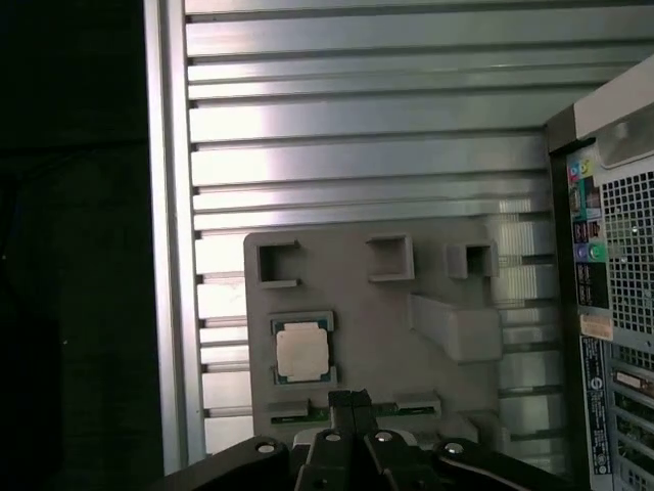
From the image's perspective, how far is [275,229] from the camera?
367 mm

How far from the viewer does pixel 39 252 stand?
117.9cm

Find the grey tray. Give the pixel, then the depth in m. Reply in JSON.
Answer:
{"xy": [429, 266], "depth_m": 0.362}

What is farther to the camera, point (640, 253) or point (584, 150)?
point (584, 150)

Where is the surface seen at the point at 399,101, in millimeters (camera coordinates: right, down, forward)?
(68, -136, 371)

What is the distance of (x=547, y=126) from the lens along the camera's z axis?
1.168ft

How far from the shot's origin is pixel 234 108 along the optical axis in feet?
1.208

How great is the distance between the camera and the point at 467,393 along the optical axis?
359 millimetres

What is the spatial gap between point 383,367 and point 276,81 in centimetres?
27.6

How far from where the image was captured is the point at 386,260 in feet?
1.182

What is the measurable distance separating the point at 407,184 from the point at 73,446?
1.288 m

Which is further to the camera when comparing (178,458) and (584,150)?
(178,458)

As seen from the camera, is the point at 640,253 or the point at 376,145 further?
the point at 376,145

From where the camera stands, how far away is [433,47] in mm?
374

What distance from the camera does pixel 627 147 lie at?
28.7 centimetres

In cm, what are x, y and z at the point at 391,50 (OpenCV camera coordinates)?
(6.2, -18.4, 37.3)

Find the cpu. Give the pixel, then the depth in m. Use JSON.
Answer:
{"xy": [304, 351], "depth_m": 0.341}

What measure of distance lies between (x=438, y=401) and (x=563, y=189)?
0.213m

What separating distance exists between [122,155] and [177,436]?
1.050 meters
